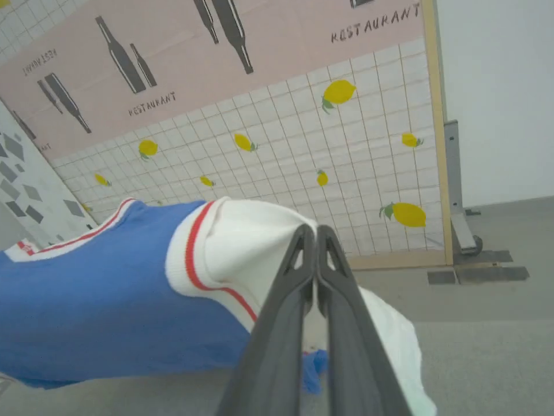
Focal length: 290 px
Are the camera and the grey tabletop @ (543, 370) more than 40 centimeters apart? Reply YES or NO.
NO

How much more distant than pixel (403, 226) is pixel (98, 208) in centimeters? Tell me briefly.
Roughly 39.1 centimeters.

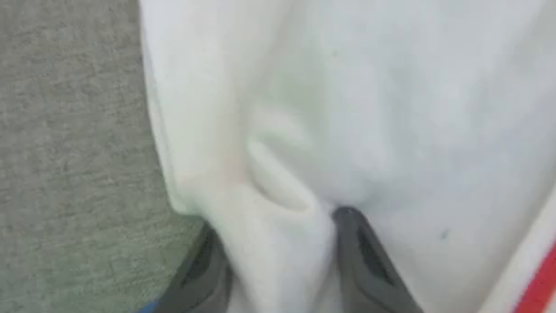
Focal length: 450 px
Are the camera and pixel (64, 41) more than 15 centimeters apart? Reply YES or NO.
NO

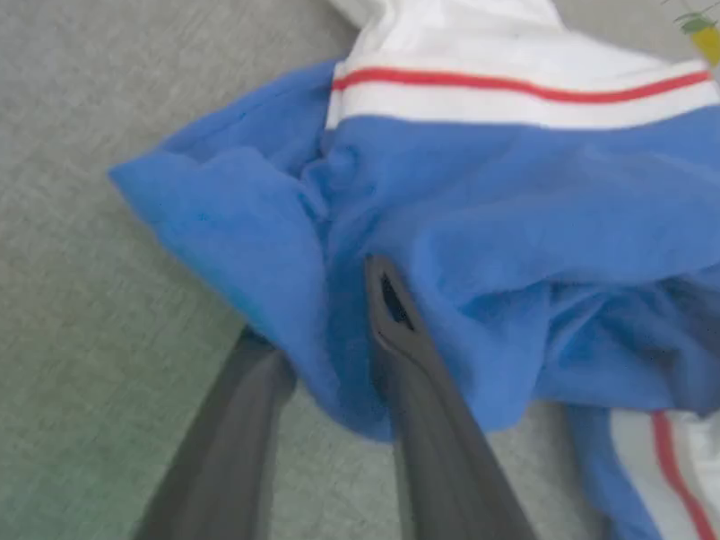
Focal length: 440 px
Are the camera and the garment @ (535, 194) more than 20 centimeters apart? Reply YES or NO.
NO

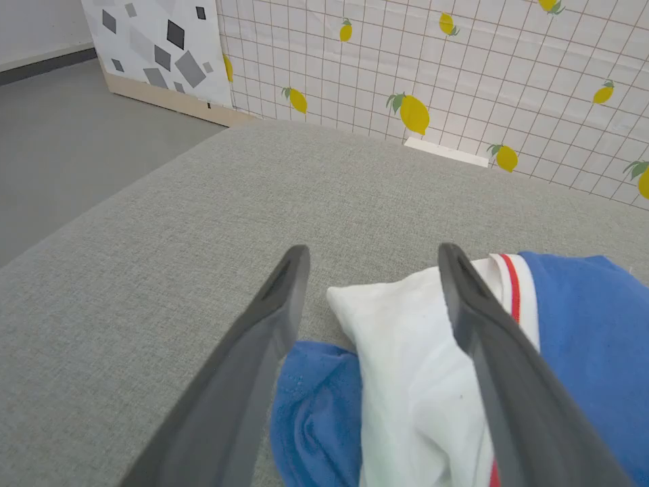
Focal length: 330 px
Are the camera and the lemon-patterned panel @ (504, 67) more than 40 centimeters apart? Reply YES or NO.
YES

